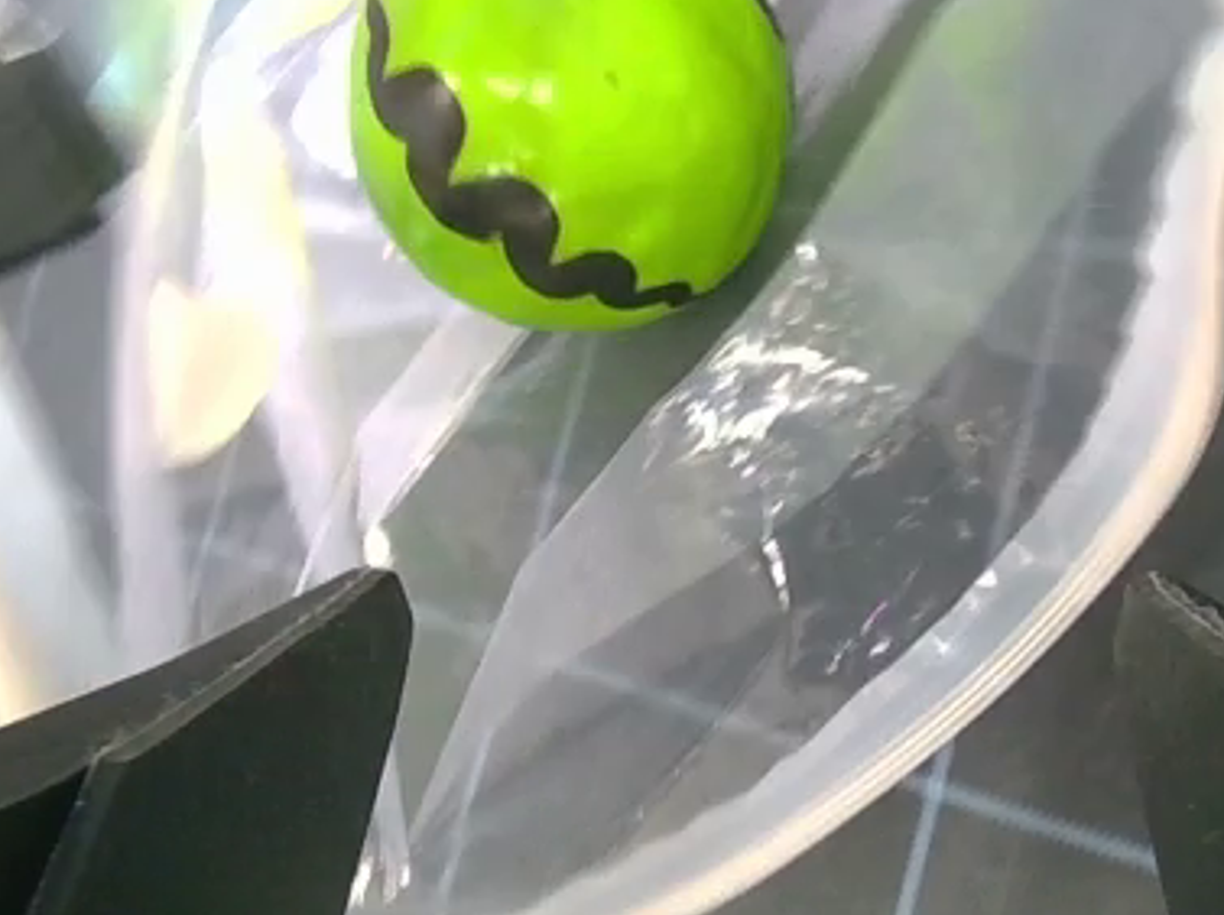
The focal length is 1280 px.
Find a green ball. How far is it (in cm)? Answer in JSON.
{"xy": [573, 95], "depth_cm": 21.2}
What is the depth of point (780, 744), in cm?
25.5
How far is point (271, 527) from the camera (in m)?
0.324
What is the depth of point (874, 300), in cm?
26.3
